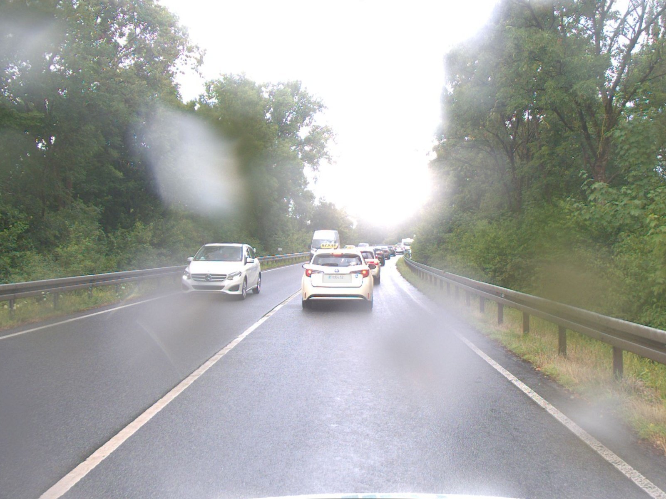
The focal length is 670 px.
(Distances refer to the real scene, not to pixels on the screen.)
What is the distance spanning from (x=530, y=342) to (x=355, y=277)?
6.08 metres

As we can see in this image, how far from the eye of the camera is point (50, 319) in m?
14.2

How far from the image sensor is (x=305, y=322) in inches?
536

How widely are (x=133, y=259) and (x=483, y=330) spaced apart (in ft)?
63.9

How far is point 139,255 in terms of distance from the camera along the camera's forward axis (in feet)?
97.6

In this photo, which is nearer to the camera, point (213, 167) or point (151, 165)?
point (151, 165)

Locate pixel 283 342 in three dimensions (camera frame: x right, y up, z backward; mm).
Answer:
(-802, -1423, -10894)

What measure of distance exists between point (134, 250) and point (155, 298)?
9.45 m

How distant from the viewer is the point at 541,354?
30.3ft

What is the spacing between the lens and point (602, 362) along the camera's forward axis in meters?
9.00

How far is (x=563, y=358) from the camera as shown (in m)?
8.88

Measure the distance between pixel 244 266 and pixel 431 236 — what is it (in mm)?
24011

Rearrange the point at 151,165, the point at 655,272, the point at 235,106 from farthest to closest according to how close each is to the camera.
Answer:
1. the point at 235,106
2. the point at 151,165
3. the point at 655,272

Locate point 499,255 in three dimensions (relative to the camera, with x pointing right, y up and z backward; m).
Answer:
(5.09, -0.17, -20.39)

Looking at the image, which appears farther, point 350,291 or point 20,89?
point 20,89

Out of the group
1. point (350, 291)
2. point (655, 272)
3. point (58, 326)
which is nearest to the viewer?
point (655, 272)

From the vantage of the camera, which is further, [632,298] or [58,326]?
[58,326]

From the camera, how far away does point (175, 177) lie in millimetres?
32392

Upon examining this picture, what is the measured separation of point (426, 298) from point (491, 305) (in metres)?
4.46

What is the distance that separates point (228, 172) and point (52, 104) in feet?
81.7

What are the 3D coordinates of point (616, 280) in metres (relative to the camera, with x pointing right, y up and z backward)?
(4.95, -0.52, -11.58)

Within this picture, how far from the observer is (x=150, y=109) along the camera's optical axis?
89.1 ft

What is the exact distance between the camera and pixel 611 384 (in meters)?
7.10
